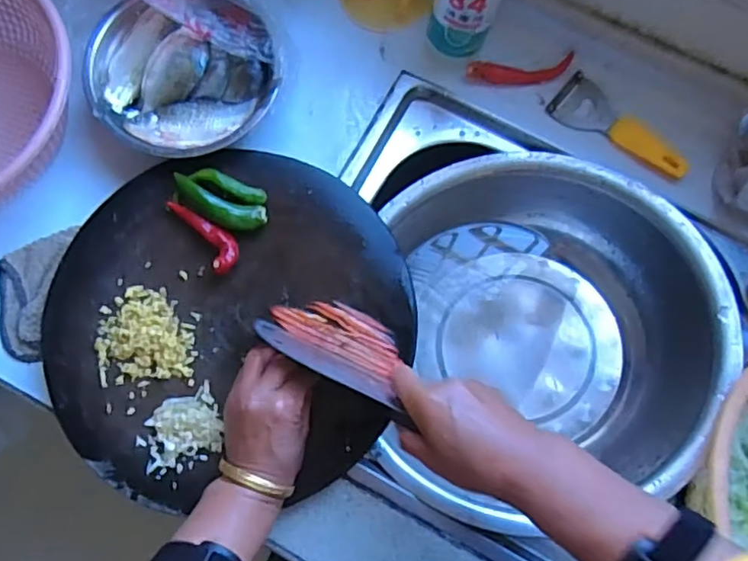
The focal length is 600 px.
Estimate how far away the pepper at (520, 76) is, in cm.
61.9
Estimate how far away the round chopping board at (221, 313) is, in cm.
53.9
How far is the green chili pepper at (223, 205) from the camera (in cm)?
55.3
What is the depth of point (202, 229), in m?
0.543
